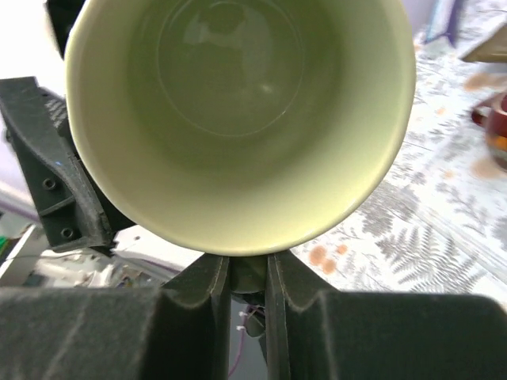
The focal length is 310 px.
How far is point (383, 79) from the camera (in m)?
0.095
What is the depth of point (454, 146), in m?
0.486
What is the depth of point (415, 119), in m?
0.581
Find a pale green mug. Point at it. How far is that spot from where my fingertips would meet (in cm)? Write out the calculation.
Where the fingertips would meet: at (250, 233), depth: about 14.9 cm
Pale green mug: at (236, 124), depth: about 15.7 cm
Ahead = object depth - fingertip depth = 15.7 - 14.9 = 0.8 cm
Right of the fingertips: about -0.7 cm
Down from the fingertips: about -5.4 cm
Straight-line distance = sqrt(ahead^2 + right^2 + down^2) = sqrt(0.8^2 + (-0.7)^2 + (-5.4)^2) = 5.5 cm
